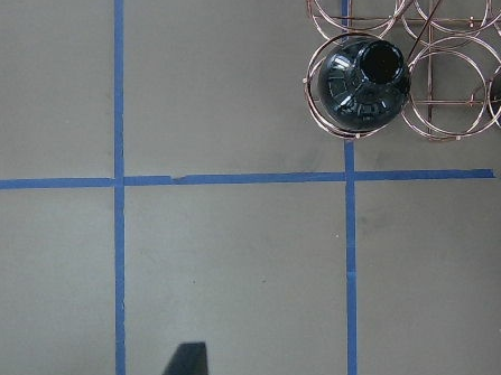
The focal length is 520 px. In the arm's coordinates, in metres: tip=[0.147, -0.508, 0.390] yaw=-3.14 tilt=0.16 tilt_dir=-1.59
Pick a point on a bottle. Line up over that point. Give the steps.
Bottle: pixel (378, 75)
Spot straight below the gripper: (336, 239)
Gap right in the picture ≈ 0.021 m
Gap up in the picture ≈ 0.116 m
Picture right, in the arm's axes = (cos(yaw), sin(yaw)) = (cos(-3.14), sin(-3.14)) = (-1.000, -0.002)
Picture up, in the arm's axes = (-sin(yaw), cos(yaw)) = (0.002, -1.000)
Move = gap right × picture right + gap up × picture up = 0.021 × (-1.000, -0.002) + 0.116 × (0.002, -1.000) = (-0.021, -0.116) m
Goal = tip + move = (0.147, -0.508) + (-0.021, -0.116) = (0.126, -0.624) m
Length of the move = √((-0.021)² + (-0.116)²) = 0.118 m
Lined up to begin with (within 0.02 m)? 0.118 ≥ 0.02, so no
